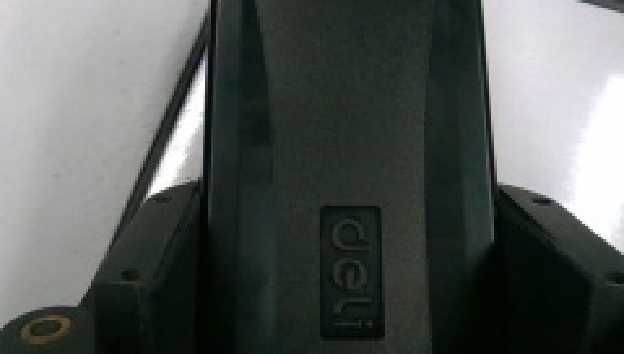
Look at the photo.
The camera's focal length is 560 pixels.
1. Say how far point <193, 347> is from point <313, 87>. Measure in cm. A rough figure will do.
4 cm.
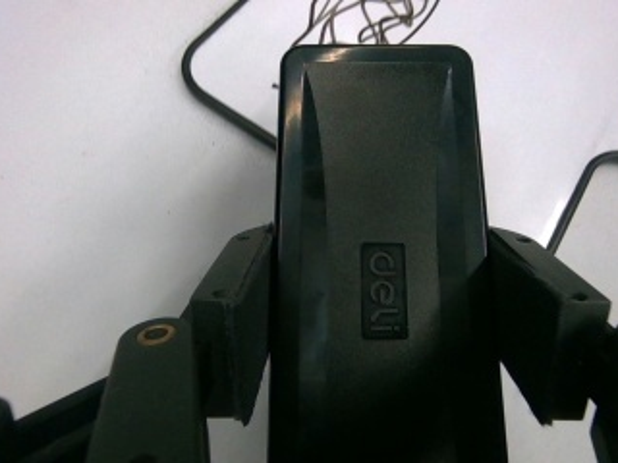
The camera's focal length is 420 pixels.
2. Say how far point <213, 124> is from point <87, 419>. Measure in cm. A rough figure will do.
12 cm.
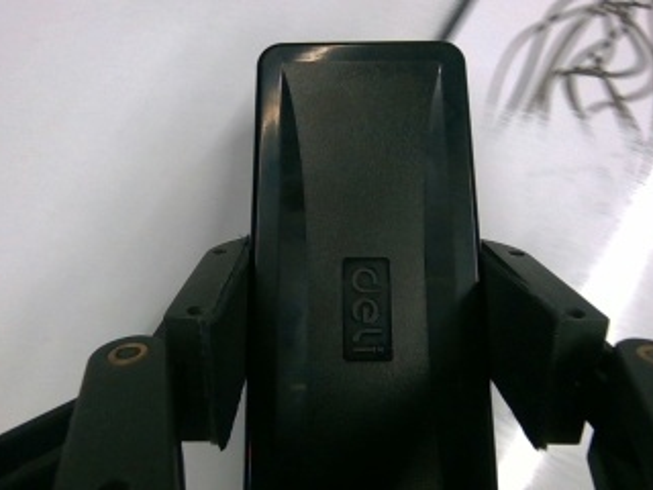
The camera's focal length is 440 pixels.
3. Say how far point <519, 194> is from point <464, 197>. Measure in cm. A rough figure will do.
5 cm.
